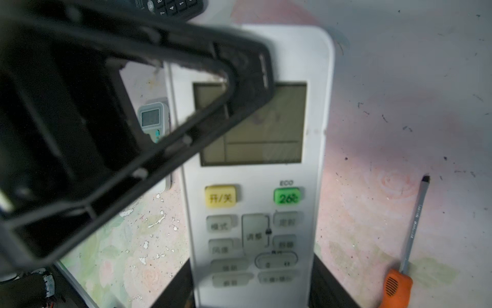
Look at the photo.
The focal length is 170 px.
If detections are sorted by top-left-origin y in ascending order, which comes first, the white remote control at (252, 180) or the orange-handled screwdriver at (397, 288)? the white remote control
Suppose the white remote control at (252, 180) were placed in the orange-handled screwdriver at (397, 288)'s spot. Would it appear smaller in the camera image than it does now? yes
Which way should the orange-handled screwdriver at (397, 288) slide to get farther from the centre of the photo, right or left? right
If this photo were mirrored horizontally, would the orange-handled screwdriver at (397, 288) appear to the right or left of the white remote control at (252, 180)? left
